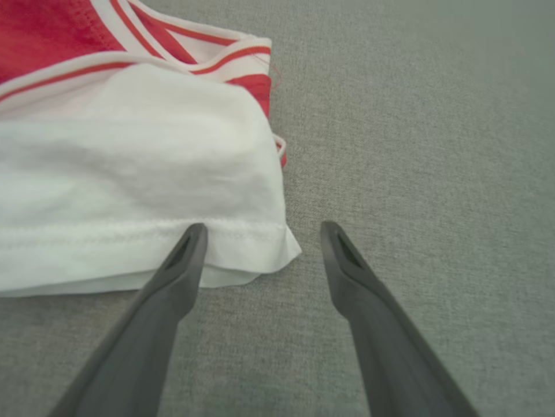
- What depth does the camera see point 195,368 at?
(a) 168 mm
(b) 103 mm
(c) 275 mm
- (b) 103 mm
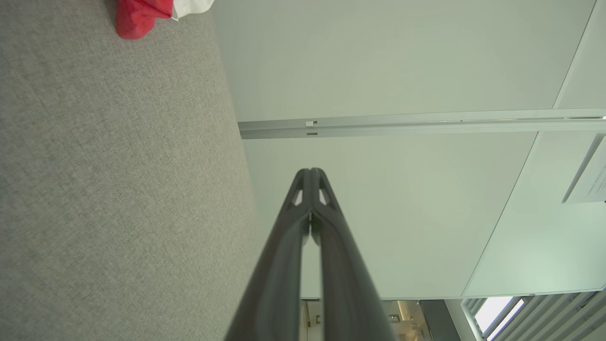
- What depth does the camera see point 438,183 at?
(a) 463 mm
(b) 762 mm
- (b) 762 mm
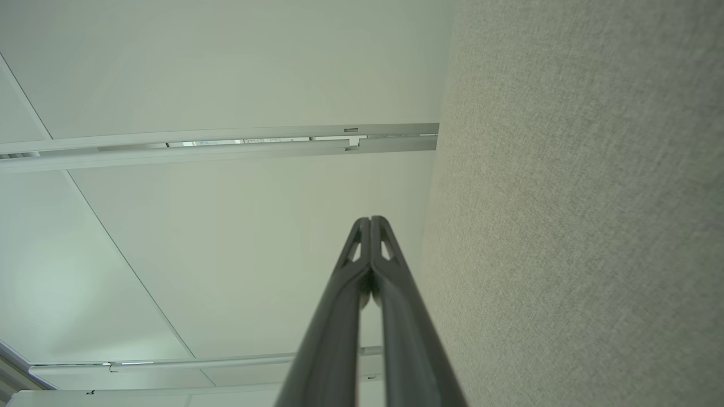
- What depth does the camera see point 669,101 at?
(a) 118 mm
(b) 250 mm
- (a) 118 mm
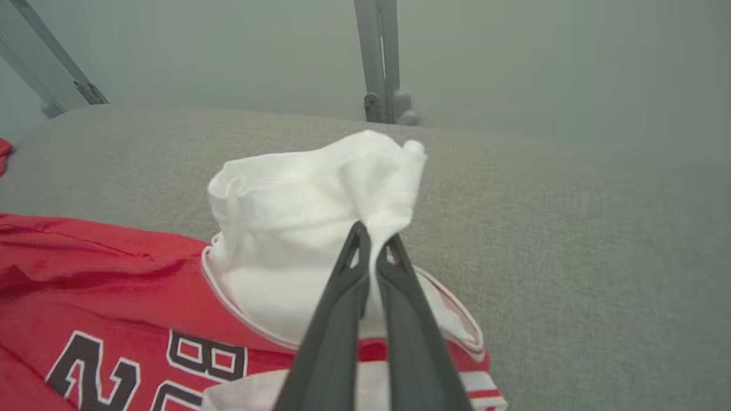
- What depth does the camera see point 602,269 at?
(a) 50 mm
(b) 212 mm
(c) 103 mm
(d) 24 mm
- (b) 212 mm
